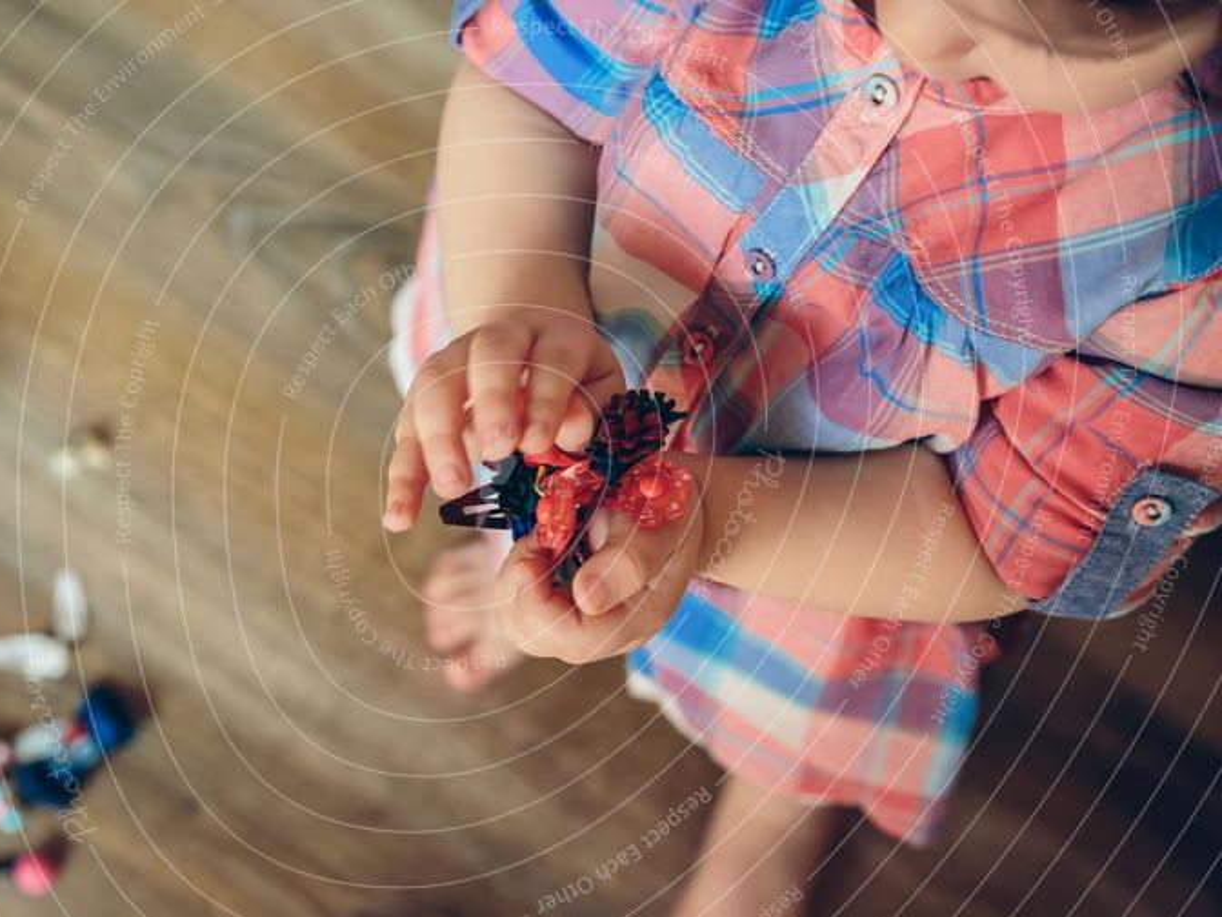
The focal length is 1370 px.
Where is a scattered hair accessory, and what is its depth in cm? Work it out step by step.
Location: (71, 748)
Edge pixels: (20, 796), (124, 701)
Size in the image = sqrt((124 - 20)^2 + (796 - 701)^2) = 141 px
Physical size: about 5.5 cm
Distance = focal length * physical size / size in the image = 1370 * 5.5 / 141 = 53.4 cm
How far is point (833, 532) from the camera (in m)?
0.496
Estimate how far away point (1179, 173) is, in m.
0.419
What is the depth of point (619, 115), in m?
0.494
